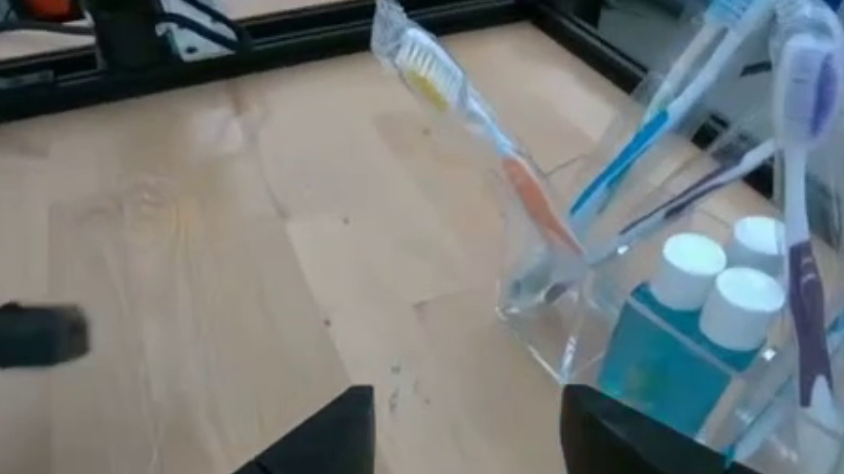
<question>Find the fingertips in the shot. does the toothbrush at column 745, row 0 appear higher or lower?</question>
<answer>higher</answer>
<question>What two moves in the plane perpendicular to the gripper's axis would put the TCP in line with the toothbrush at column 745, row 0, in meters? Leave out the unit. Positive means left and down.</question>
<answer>-0.109, -0.082</answer>
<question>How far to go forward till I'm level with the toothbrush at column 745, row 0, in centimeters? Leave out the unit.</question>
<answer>14.1</answer>
